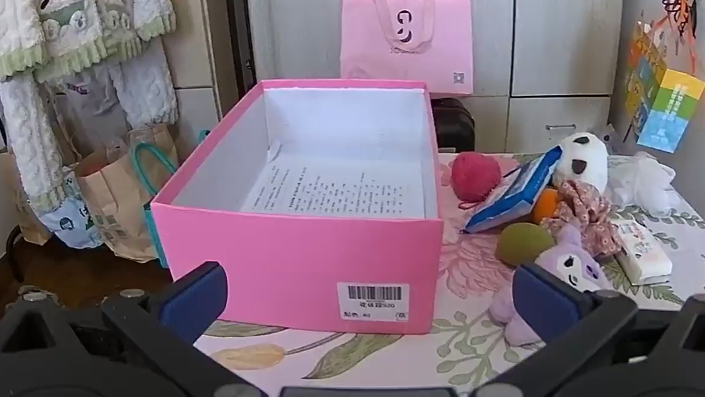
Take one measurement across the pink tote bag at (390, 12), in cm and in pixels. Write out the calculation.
Real size ≈ 30.6 cm
Endpoints: (342, 12), (470, 12)
Size in pixels = 470 − 342 = 128 px
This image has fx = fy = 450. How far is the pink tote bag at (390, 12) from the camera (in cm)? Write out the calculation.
Distance from the camera = focal length × real size ÷ size in pixels = 450 × 30.6 ÷ 128 = 107.6 cm
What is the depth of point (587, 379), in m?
0.060
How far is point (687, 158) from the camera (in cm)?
81.3
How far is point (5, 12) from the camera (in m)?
0.649
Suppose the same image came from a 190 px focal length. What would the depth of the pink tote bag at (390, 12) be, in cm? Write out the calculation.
Distance from the camera = focal length × real size ÷ size in pixels = 190 × 30.6 ÷ 128 = 45.4 cm
